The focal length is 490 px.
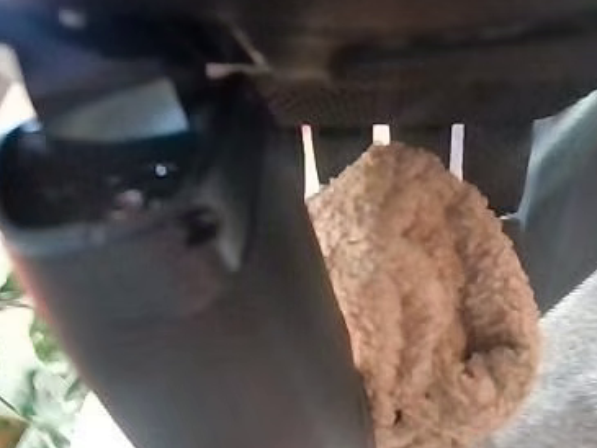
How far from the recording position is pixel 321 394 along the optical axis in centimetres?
7.7

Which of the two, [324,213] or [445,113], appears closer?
[445,113]

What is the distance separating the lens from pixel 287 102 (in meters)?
0.067

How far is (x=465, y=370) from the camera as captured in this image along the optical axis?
87mm

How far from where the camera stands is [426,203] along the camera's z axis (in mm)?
95

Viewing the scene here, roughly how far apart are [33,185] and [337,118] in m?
0.040

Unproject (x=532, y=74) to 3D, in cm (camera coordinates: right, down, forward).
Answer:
(2.9, -1.9, 5.9)

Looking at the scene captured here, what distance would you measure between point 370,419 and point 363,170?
0.048m

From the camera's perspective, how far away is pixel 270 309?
0.065 meters

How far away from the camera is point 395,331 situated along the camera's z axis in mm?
87

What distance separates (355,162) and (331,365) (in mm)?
43

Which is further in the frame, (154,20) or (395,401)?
(395,401)

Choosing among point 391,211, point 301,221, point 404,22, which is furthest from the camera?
point 391,211

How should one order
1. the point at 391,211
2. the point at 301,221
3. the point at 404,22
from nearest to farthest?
1. the point at 404,22
2. the point at 301,221
3. the point at 391,211

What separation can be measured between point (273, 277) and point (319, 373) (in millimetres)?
21

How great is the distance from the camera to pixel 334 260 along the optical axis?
9.1cm

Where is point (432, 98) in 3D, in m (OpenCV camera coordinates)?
(0.019, -0.017, 0.068)

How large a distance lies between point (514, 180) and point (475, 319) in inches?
1.53

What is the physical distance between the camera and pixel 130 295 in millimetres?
59

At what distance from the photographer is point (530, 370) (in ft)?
0.278

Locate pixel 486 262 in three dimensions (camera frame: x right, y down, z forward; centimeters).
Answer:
(3.6, 0.7, 9.0)

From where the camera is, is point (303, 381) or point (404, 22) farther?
point (303, 381)
